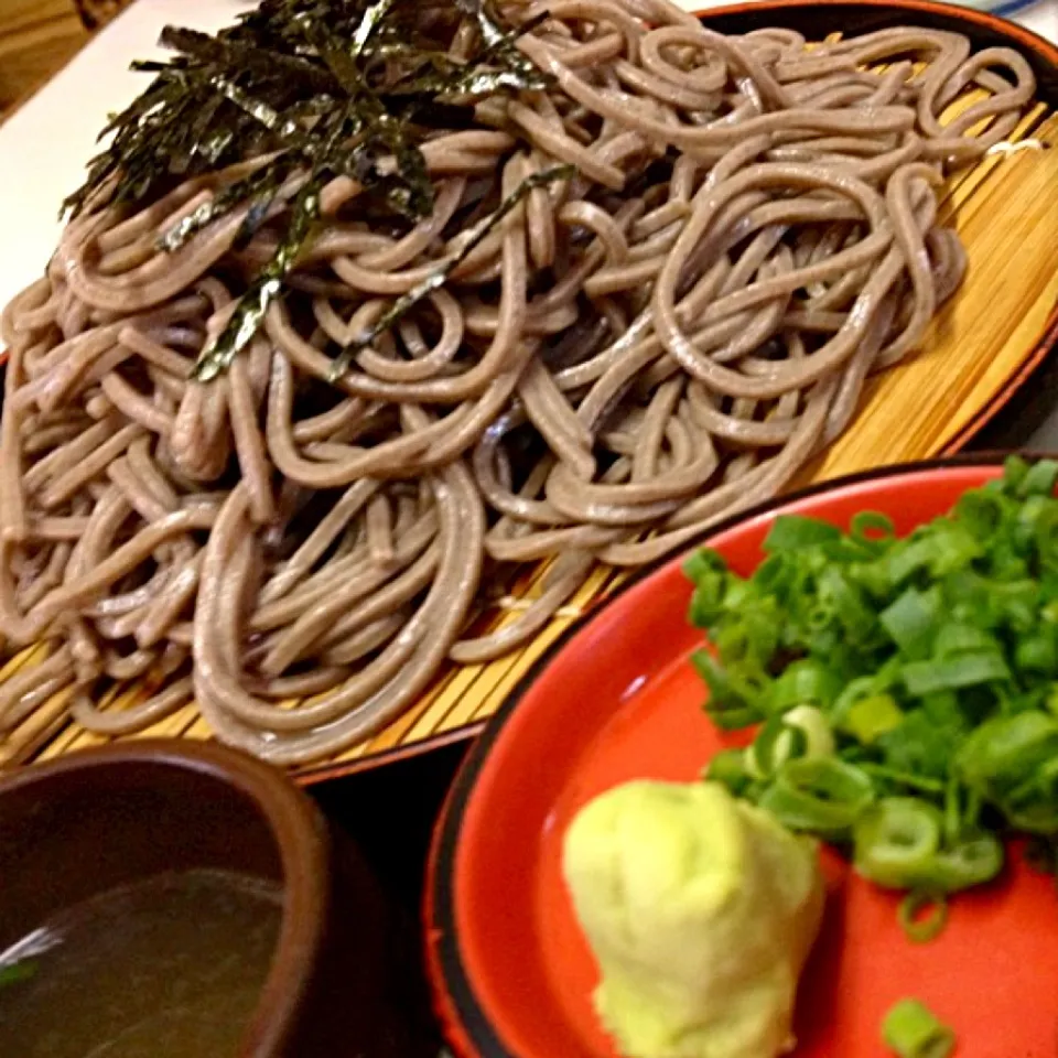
The camera is separated from the shredded nori seaweed seen at (x=444, y=269) by 0.284 m.
Between the surface at (x=658, y=431) and the chopped green onion seen at (x=819, y=796), the greater distance from the camera belongs to the surface at (x=658, y=431).
The picture puts the surface at (x=1010, y=662) at a depth of 0.196 m.
In this image, the depth of the surface at (x=596, y=840) is roughly 0.188 m.
The distance from the camera to the surface at (x=111, y=355) comes out to 0.298 m.
